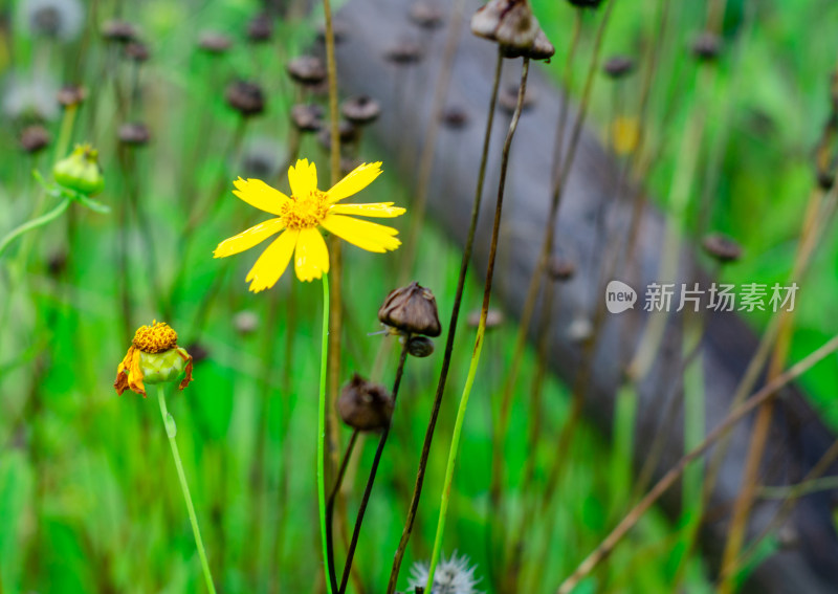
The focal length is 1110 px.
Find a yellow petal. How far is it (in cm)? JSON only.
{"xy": [362, 233], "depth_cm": 27.4}
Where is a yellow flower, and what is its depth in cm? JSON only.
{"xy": [308, 222], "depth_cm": 29.0}
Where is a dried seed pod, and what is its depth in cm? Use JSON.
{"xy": [411, 310], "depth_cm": 26.9}
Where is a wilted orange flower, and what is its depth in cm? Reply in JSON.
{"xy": [153, 359], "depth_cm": 28.3}
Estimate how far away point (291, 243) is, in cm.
28.7
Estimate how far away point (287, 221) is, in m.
0.292
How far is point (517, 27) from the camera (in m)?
0.258
